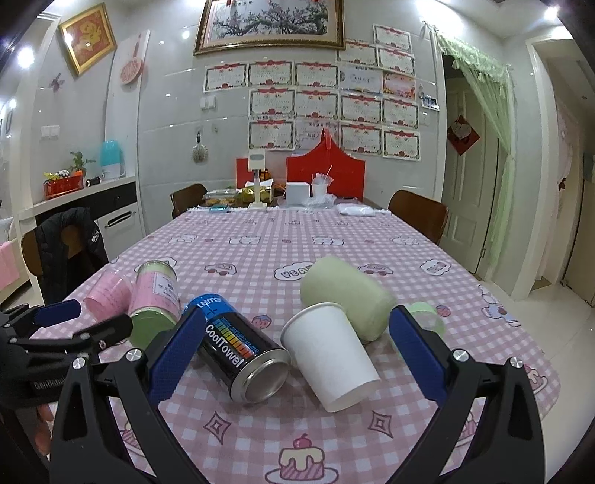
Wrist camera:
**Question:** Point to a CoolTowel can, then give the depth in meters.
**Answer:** (242, 350), 0.161 metres

